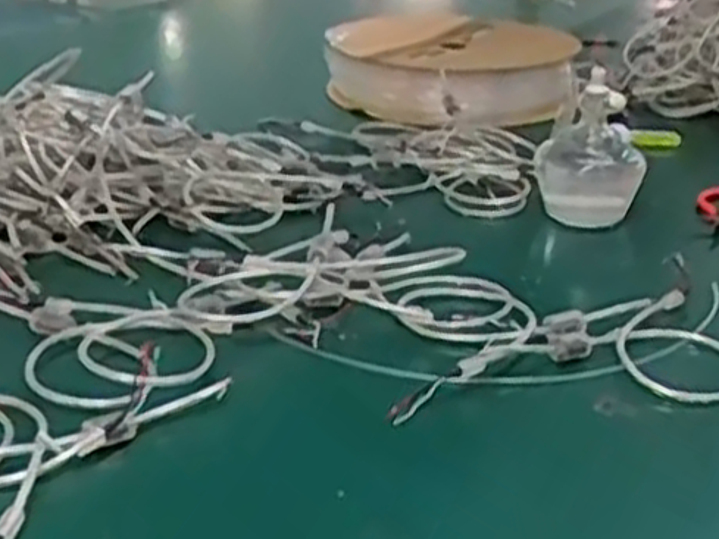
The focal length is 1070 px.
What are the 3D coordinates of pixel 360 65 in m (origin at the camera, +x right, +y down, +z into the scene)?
(0.001, -0.216, 1.123)

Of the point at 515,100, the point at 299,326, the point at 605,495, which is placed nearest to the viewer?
the point at 605,495

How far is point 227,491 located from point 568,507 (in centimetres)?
17.7

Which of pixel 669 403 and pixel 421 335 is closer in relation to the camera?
pixel 669 403

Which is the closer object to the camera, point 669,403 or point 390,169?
point 669,403

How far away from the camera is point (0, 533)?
0.496 meters

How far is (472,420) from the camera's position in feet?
1.962

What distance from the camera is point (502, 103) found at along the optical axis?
1126 millimetres

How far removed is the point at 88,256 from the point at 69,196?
2.51 inches

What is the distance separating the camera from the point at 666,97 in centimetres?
116.8

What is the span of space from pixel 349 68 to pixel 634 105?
324mm

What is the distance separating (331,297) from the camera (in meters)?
0.701

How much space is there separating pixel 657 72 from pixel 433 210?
0.420m

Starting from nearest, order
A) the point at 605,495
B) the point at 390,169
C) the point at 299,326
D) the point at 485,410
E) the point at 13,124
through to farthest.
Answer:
the point at 605,495 < the point at 485,410 < the point at 299,326 < the point at 13,124 < the point at 390,169

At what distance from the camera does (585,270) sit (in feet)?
2.823

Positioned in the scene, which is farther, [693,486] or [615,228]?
[615,228]

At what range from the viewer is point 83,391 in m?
0.605

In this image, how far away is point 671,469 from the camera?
0.568 m

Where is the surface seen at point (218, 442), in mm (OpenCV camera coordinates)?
(-77, 94, 589)

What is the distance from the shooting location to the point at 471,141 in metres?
0.976

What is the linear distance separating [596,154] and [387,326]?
0.262m

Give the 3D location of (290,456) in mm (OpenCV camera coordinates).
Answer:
(-37, 101, 584)

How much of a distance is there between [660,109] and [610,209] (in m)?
0.354
